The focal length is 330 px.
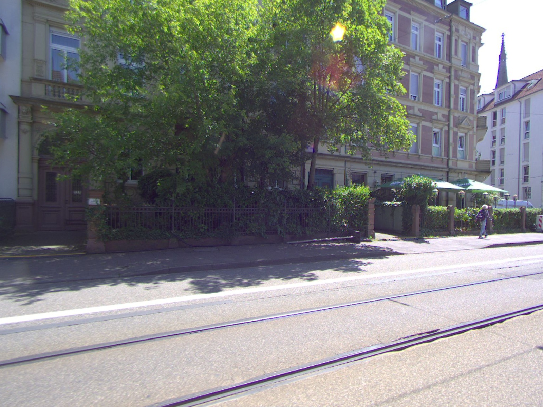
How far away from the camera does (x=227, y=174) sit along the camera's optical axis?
12.0 metres

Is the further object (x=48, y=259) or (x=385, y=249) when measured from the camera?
(x=385, y=249)

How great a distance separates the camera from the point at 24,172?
13421mm

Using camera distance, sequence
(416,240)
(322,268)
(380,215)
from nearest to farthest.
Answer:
1. (322,268)
2. (416,240)
3. (380,215)

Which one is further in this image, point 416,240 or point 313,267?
point 416,240

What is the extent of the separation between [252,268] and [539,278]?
6.44 meters

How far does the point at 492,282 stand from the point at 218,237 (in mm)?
7694

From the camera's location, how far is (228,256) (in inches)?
365

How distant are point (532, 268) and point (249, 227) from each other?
8.21 m

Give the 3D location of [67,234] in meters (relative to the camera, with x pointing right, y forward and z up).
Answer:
(-7.91, 13.52, -1.17)

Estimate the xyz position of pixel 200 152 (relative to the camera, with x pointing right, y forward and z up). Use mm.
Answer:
(-2243, 10800, 1565)

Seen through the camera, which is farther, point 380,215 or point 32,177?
point 380,215

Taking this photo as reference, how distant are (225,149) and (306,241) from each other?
4405 mm

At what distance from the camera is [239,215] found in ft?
37.7

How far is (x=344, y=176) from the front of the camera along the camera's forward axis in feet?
68.4

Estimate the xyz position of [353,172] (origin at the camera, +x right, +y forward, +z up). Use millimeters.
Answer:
(5380, 21517, 1950)

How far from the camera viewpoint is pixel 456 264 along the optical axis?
345 inches

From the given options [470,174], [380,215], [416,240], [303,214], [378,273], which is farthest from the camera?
[470,174]

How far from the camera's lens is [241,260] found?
28.7 feet

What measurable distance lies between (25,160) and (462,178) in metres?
24.1

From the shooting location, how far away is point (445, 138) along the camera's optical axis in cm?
2521

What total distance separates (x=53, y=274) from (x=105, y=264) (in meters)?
1.14

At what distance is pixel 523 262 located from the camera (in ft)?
29.9
